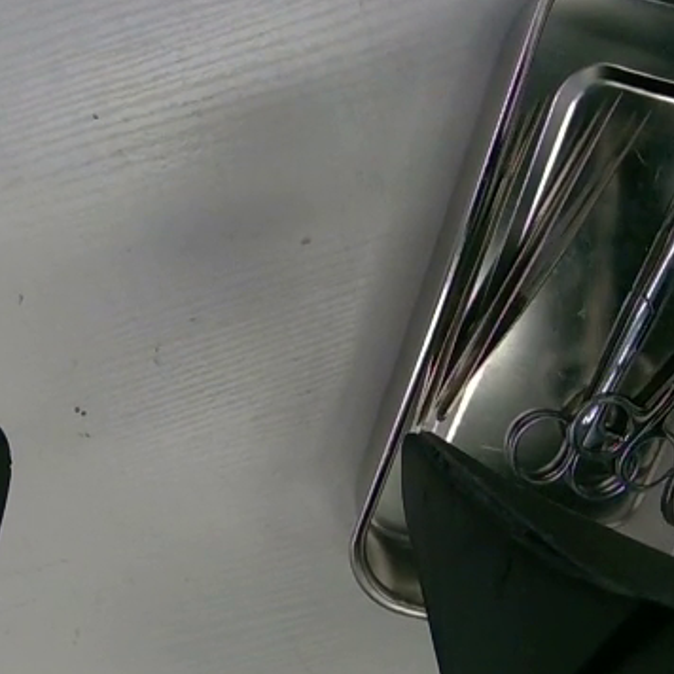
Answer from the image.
lateral gap from the gripper to the shiny rectangular steel tray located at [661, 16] ... 0.150 metres to the right
end effector to the shiny rectangular steel tray axial ... 0.173 metres
